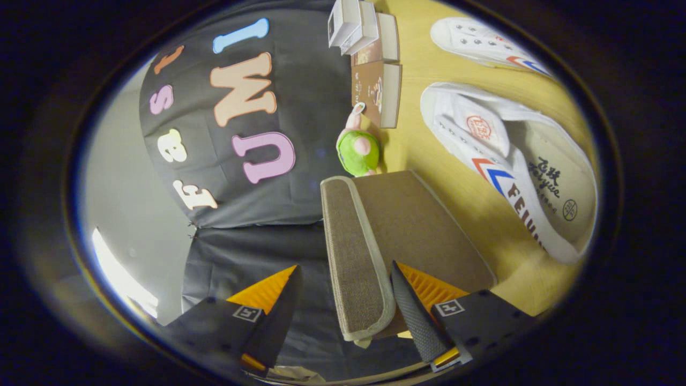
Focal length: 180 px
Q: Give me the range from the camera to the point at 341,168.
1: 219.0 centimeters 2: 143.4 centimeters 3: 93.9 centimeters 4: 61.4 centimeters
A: 3
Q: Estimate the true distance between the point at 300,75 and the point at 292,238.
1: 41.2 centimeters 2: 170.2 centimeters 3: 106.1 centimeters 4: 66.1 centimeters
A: 3
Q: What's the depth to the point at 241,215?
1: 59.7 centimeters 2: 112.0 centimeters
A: 2
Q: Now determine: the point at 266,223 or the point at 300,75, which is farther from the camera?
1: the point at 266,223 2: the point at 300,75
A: 1
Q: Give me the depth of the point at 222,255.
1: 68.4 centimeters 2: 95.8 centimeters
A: 2
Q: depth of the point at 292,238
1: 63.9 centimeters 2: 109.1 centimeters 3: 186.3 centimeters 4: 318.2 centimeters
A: 2
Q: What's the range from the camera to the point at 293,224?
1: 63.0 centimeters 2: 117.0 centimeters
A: 2
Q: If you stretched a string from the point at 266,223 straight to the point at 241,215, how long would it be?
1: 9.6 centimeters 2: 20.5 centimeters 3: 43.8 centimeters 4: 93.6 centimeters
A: 2
